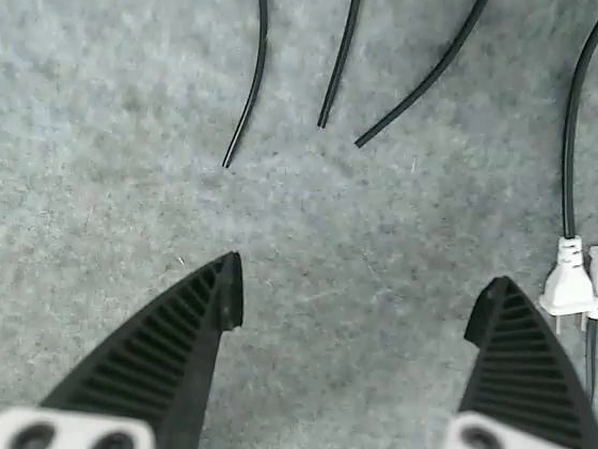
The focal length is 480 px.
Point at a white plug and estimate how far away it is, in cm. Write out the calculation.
Position in the image: (573, 290)
Edges: (565, 239), (568, 315)
Span in the image = √((568 − 565)² + (315 − 239)²) = 76 px
Physical span ≈ 3.9 cm
Depth = focal length × physical span / span in the image = 480 × 3.9 / 76 = 24.6 cm
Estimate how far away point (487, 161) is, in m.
0.224
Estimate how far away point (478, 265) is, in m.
0.241
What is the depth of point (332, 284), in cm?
24.3
